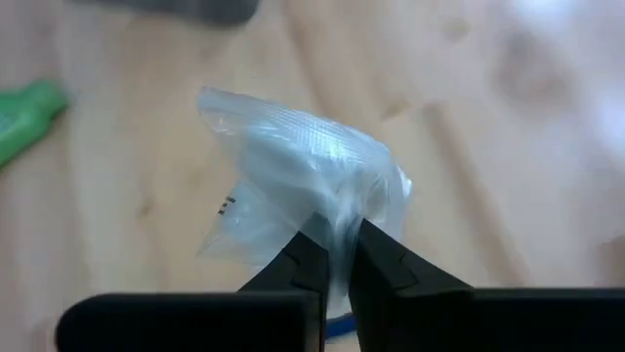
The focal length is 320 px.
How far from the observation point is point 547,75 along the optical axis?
9.24 inches

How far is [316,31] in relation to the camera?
0.819 ft

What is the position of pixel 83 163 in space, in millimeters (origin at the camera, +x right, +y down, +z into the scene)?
(-163, -7, 226)

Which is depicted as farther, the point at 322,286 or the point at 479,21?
the point at 479,21

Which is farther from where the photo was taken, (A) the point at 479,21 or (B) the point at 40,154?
(A) the point at 479,21

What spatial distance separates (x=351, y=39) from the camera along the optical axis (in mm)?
247

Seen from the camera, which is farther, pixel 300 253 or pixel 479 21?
pixel 479 21

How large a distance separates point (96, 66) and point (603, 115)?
38.0 cm

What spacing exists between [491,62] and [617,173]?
11.3 cm

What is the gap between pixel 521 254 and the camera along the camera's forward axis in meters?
0.20

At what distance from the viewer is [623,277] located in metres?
0.20

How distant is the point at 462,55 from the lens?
9.49 inches

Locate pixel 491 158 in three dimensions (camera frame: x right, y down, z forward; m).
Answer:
(0.126, -0.010, 0.219)

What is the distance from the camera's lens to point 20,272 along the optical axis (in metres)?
0.21

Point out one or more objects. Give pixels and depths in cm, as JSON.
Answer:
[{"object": "green bottle", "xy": [28, 119], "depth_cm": 21.2}]

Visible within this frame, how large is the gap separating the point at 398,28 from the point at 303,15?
3.02 inches

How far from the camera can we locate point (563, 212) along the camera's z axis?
208mm

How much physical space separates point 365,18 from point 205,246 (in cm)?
20.9
